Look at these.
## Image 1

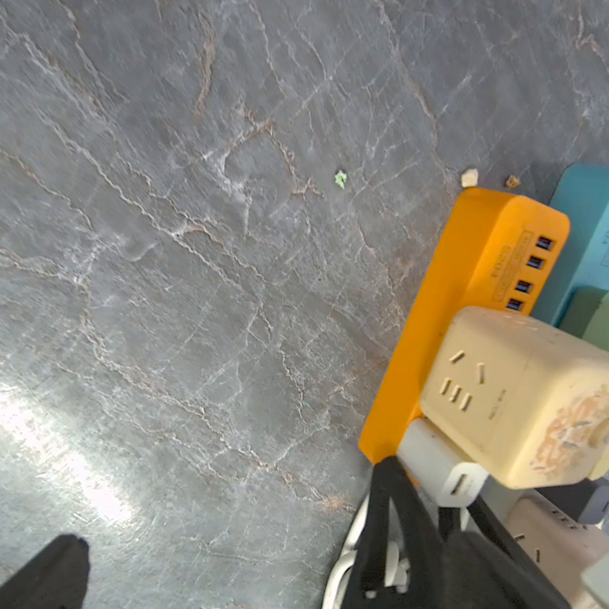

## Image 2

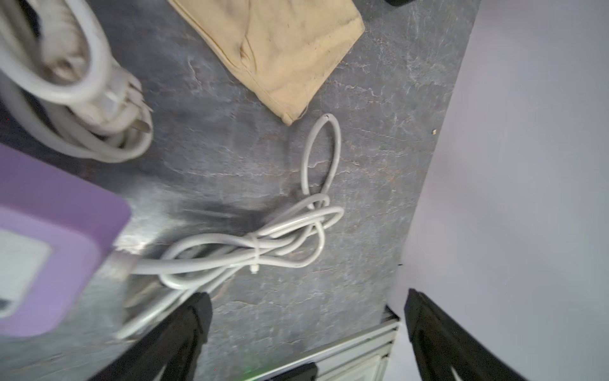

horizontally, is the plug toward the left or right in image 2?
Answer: left
